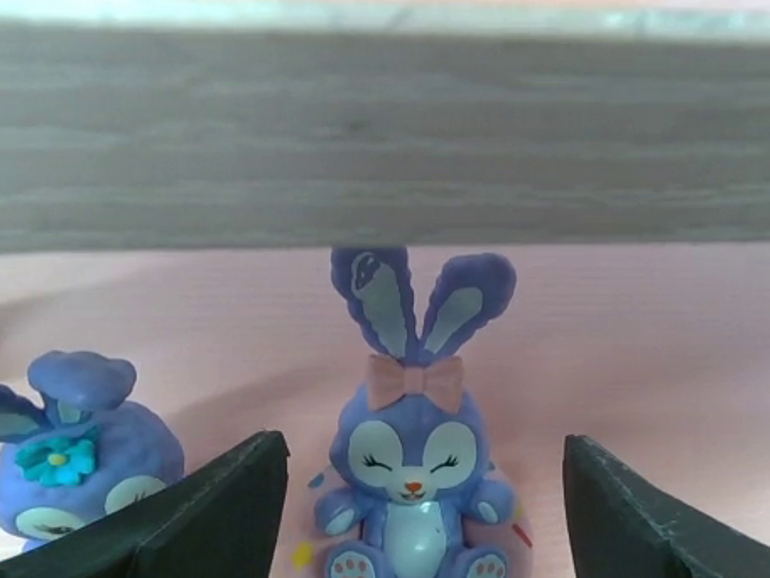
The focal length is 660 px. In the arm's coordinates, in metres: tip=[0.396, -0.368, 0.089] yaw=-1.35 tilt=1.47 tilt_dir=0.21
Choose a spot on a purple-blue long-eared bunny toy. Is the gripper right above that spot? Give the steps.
Purple-blue long-eared bunny toy: pixel (409, 452)
Where the gripper would land: (423, 457)
Offset right in the image ≈ -0.003 m
Offset up in the image ≈ 0.001 m
Image right, in the arm's axes = (cos(yaw), sin(yaw)) = (cos(-1.35), sin(-1.35)) = (0.219, -0.976)
Image up, in the arm's axes = (-sin(yaw), cos(yaw)) = (0.976, 0.219)
Move = offset right × image right + offset up × image up = -0.003 × (0.219, -0.976) + 0.001 × (0.976, 0.219) = (0.000, 0.003) m
Target = tip + move = (0.396, -0.368) + (0.000, 0.003) = (0.396, -0.365) m
Length of the move = √(0.000² + 0.003²) = 0.003 m
Lined up (within 0.02 m)? 0.003 < 0.02, so yes
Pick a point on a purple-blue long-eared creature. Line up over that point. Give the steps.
Purple-blue long-eared creature: pixel (86, 453)
Where the gripper would land: (423, 457)
Offset right in the image ≈ -0.065 m
Offset up in the image ≈ -0.008 m
Image right, in the arm's axes = (cos(yaw), sin(yaw)) = (cos(-1.35), sin(-1.35)) = (0.219, -0.976)
Image up, in the arm's axes = (-sin(yaw), cos(yaw)) = (0.976, 0.219)
Move = offset right × image right + offset up × image up = -0.065 × (0.219, -0.976) + (-0.008) × (0.976, 0.219) = (-0.022, 0.062) m
Target = tip + move = (0.396, -0.368) + (-0.022, 0.062) = (0.374, -0.306) m
Length of the move = √((-0.022)² + 0.062²) = 0.066 m
Lined up before the move (within 0.02 m)? 0.066 ≥ 0.02, so no
